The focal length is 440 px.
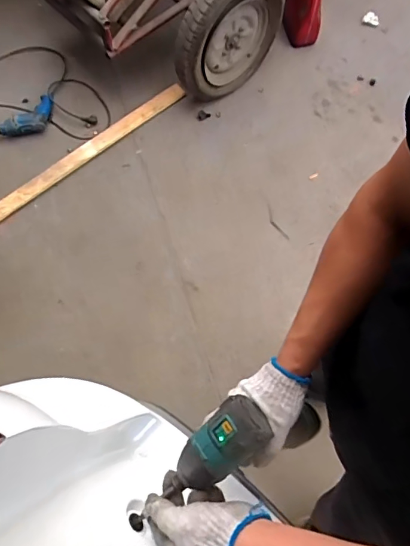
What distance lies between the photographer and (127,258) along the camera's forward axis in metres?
1.478

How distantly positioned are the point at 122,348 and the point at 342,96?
130.1cm

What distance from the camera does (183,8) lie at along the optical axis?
162.8 centimetres

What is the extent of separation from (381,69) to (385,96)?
0.509 feet

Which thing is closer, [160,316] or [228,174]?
[160,316]

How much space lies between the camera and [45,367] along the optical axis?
1.274m

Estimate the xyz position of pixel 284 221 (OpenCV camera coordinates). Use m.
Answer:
(0.272, -0.176, 1.493)

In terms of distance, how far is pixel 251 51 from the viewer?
5.475 feet

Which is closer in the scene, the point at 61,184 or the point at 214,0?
the point at 214,0

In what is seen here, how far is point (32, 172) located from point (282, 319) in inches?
42.61

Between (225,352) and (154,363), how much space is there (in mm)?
213

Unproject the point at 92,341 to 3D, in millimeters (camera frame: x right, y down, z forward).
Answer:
(-341, 207, 1320)

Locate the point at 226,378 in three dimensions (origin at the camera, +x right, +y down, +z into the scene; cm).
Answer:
(6.1, 30.5, 129.1)

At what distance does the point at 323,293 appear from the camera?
486 millimetres

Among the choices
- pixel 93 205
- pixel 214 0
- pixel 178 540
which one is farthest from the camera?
pixel 93 205

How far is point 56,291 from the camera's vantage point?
1.420 m

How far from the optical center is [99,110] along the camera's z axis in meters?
1.730

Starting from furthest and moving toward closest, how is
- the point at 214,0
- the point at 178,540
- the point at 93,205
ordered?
the point at 93,205 > the point at 214,0 > the point at 178,540

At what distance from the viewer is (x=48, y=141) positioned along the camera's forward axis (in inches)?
64.93

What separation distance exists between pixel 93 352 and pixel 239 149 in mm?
906

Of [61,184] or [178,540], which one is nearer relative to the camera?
[178,540]

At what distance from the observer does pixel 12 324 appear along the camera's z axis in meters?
1.346

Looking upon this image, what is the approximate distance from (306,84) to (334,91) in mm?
117
